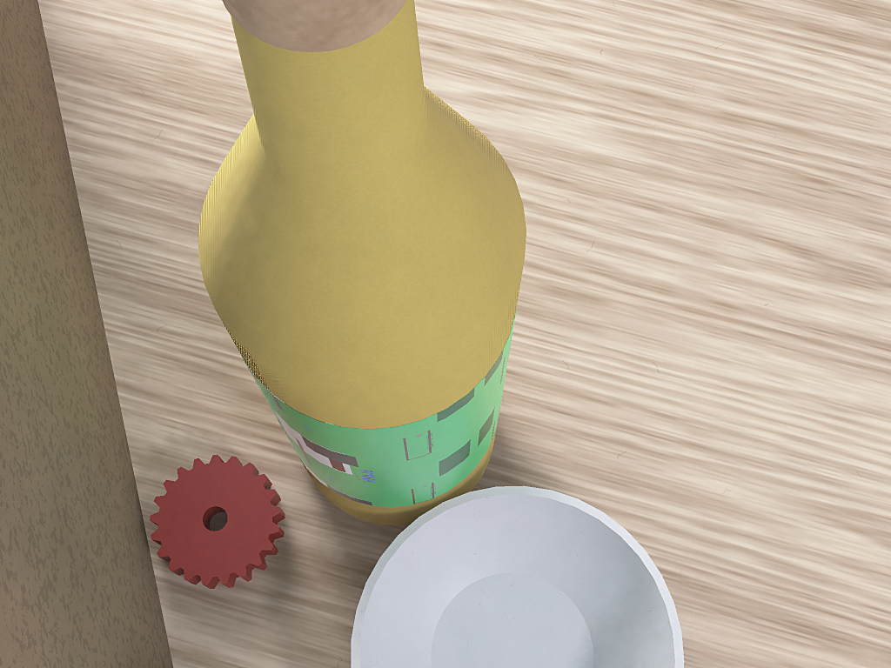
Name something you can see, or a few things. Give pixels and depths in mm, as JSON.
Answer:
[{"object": "gear", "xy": [197, 512], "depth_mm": 416}]

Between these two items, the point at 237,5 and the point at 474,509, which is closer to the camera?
the point at 237,5

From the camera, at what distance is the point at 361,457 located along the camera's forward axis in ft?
1.043

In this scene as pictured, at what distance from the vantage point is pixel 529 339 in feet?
1.479

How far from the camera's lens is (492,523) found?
1.340ft

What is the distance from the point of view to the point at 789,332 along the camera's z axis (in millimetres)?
451

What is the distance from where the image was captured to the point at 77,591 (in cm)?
31.9

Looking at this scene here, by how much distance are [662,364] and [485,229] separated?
22.3 centimetres

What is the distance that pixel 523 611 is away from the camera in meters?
0.413

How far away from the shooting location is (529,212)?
0.469m

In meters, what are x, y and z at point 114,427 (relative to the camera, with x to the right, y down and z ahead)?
(-0.123, 0.035, 0.422)

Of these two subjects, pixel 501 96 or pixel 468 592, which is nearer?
pixel 468 592

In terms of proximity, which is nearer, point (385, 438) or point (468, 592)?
point (385, 438)

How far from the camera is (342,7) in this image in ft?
0.514

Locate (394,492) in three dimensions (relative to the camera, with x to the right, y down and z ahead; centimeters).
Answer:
(-1.6, 5.1, 36.6)

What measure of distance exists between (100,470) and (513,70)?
0.241 meters

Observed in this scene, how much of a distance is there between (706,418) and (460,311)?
0.222 m

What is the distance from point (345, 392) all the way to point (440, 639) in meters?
0.184
